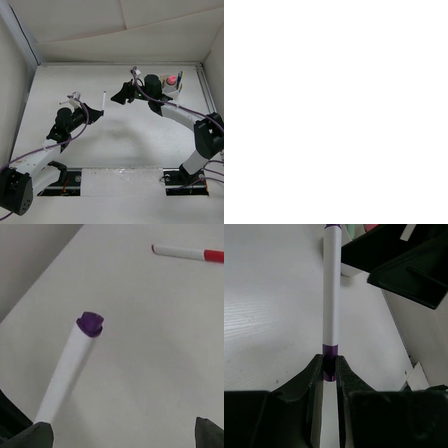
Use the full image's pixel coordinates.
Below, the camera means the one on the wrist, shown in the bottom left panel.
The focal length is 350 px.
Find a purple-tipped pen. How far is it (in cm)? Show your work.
Location: (71, 369)
Edges: (57, 363), (79, 374)
Size in the image = √((79 − 57)² + (374 − 363)²) = 25 px
Physical size ≈ 1.1 cm
Depth = focal length × physical size ÷ size in the image = 350 × 1.1 ÷ 25 = 15.4 cm
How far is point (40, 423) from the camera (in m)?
0.139
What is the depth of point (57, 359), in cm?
52.5
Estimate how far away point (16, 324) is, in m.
0.636
